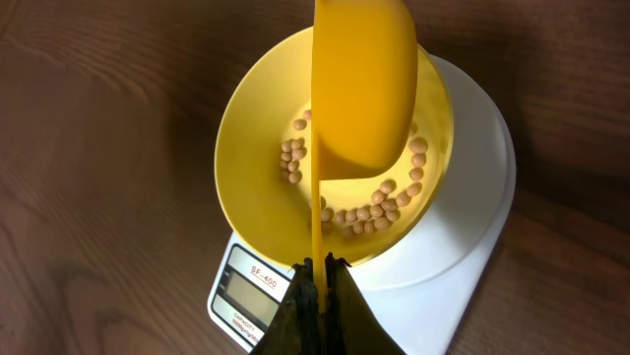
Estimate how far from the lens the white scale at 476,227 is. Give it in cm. 15.3 centimeters.
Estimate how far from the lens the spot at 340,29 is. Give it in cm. 9.5 centimeters.
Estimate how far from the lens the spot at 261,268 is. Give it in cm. 21.7 centimeters.
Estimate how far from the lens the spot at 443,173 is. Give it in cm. 11.7 centimeters.
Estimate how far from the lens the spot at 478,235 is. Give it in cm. 15.3 centimeters.
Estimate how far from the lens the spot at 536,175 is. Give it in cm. 17.7 centimeters.
